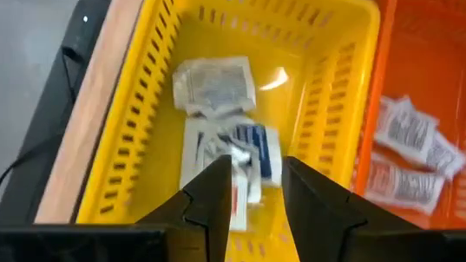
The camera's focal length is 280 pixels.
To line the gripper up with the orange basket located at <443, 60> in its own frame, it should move 14.4cm to the right and 3.0cm up.
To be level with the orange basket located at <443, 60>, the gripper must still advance 11.3cm.
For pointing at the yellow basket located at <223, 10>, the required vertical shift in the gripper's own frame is up.
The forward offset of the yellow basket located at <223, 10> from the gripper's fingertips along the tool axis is 8.9cm.
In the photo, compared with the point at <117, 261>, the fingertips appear higher.
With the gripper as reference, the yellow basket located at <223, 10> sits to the left.
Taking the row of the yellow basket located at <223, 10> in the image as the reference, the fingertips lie below it.
